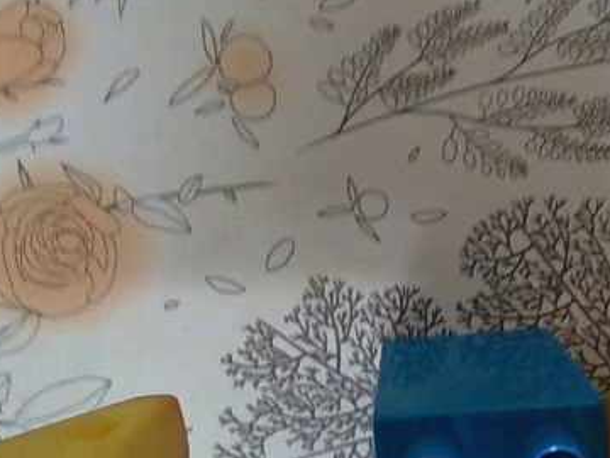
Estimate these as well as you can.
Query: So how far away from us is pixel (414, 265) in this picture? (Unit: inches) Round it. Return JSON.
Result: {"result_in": 5}
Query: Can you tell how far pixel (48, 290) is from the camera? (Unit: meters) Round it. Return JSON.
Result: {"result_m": 0.14}
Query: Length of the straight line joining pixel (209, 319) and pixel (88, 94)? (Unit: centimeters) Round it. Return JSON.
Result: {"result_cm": 5}
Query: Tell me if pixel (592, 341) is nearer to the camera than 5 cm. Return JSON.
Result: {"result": false}
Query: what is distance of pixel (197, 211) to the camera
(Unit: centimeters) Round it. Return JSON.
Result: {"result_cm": 13}
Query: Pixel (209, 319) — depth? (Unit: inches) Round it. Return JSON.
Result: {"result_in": 5}
